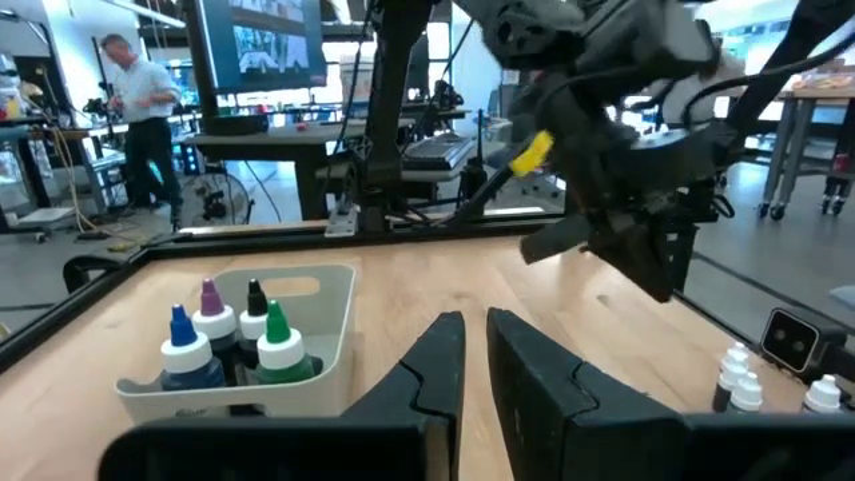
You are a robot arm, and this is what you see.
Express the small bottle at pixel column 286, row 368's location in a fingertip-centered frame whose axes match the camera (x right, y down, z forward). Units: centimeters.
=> (-9.8, 5.6, 15.4)
